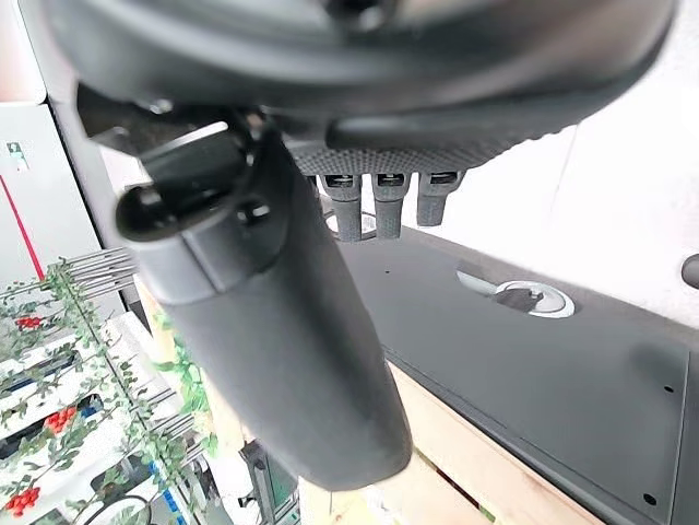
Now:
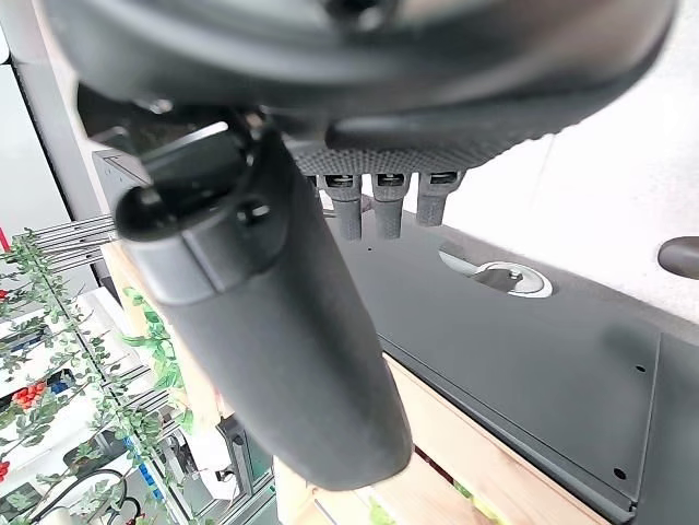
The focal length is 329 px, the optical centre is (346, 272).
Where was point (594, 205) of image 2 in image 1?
[612, 222]
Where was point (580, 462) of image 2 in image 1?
[609, 487]
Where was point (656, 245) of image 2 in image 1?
[679, 261]
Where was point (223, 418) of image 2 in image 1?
[246, 443]
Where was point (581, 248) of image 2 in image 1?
[601, 266]
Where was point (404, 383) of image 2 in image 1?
[425, 406]
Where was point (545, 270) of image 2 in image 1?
[567, 288]
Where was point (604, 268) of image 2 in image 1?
[626, 285]
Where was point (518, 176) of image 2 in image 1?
[532, 196]
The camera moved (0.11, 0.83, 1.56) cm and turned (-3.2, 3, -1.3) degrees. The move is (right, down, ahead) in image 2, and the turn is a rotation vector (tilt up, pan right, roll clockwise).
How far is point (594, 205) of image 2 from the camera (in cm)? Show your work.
Same point in image 1: (612, 222)
Lens distortion: small
Corrected for the turn = (612, 222) rotated by (3.2, -3, 1.3) degrees = (588, 211)
Parallax in x = 588 − 594 = -6 px, too small to triangulate
Estimated depth ≈ 53.2 cm
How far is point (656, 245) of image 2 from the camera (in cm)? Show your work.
Same point in image 1: (679, 261)
Lens distortion: small
Corrected for the turn = (679, 261) rotated by (3.2, -3, 1.3) degrees = (647, 251)
Parallax in x = 647 − 656 = -9 px, too small to triangulate
Estimated depth ≈ 49.9 cm
